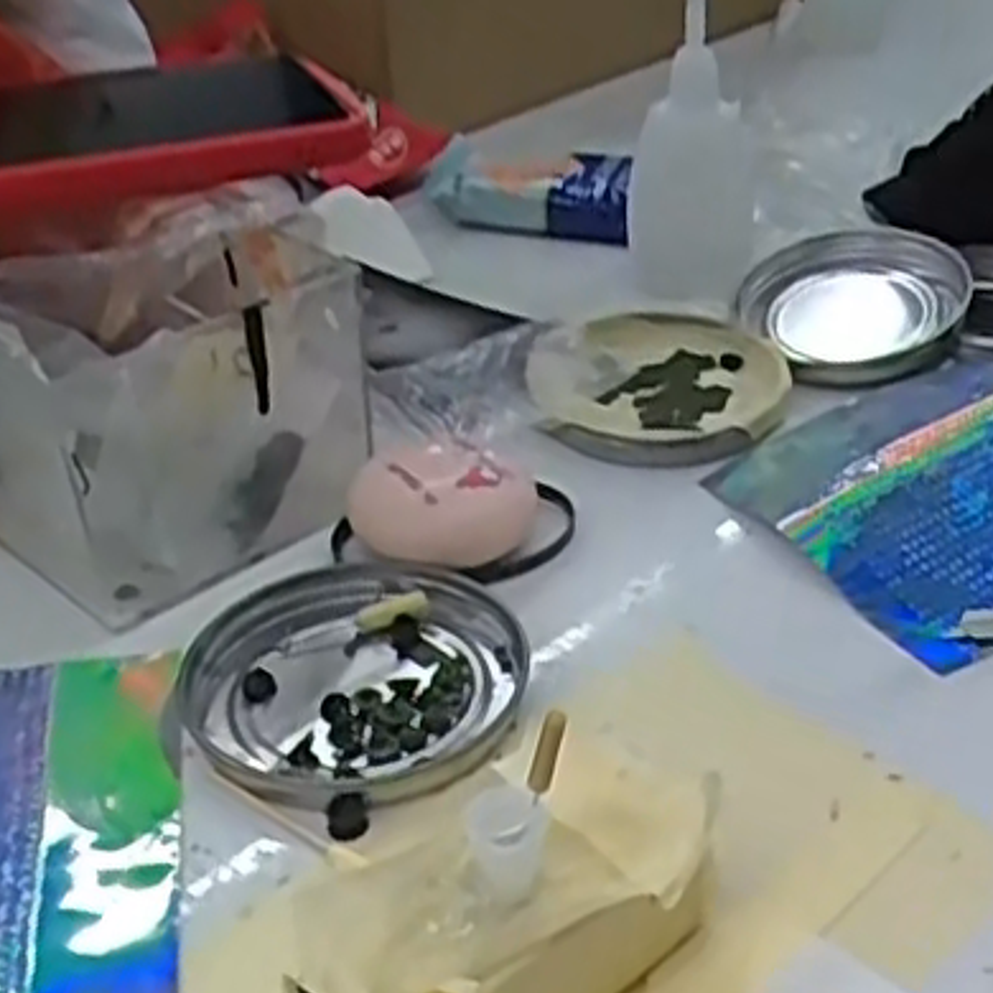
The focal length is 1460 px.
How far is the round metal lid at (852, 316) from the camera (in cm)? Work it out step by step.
Edges: (734, 316), (974, 286)
Actual span ≈ 8.2 cm
Apparent span = √((974 − 734)² + (316 − 286)²) = 242 px
Depth = focal length × actual span / apparent span = 1460 × 8.2 / 242 = 49.5 cm
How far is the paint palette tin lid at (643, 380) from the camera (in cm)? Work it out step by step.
Edges: (526, 388), (791, 388)
Actual span ≈ 8.4 cm
Apparent span = 791 − 526 = 265 px
Depth = focal length × actual span / apparent span = 1460 × 8.4 / 265 = 46.3 cm
